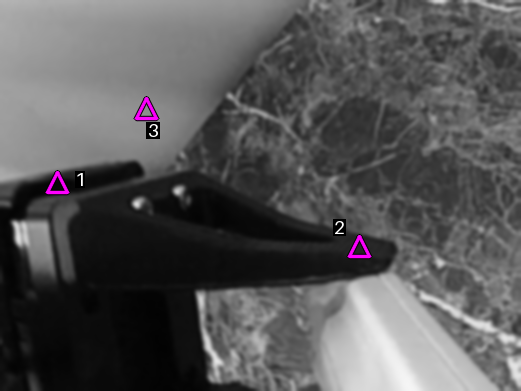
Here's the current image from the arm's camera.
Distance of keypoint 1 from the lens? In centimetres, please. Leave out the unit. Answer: 17.4
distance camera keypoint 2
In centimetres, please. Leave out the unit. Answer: 15.1
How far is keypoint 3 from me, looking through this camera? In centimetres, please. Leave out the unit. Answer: 73.7
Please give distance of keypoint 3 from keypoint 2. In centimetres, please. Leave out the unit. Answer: 61.7
